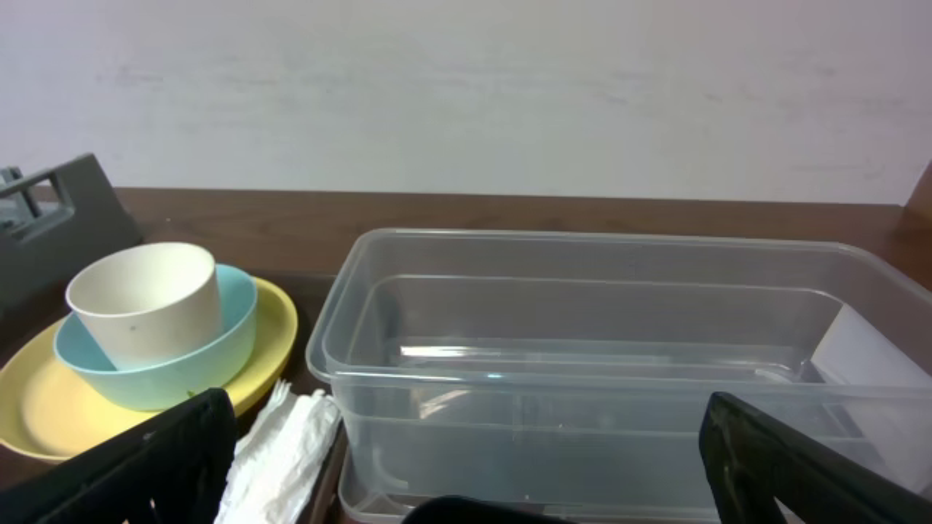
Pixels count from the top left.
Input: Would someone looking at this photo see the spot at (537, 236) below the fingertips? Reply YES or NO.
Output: NO.
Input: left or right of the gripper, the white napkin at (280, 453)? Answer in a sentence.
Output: The white napkin at (280, 453) lies to the gripper's left.
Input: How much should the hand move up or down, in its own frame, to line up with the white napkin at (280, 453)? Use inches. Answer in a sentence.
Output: In the gripper's frame, the vertical correction needed to align with the white napkin at (280, 453) is 5.0 inches down.
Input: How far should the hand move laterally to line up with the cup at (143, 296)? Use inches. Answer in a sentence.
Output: Lining my fingers up with the cup at (143, 296) takes a sideways move of 8.7 inches left.
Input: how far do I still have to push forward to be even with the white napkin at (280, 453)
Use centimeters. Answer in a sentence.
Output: To be level with the white napkin at (280, 453), the gripper must still advance 11.3 centimeters.
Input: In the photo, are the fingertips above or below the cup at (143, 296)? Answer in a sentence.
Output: In the photo, the fingertips are below the cup at (143, 296).
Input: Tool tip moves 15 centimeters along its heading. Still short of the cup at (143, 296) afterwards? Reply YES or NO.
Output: YES.
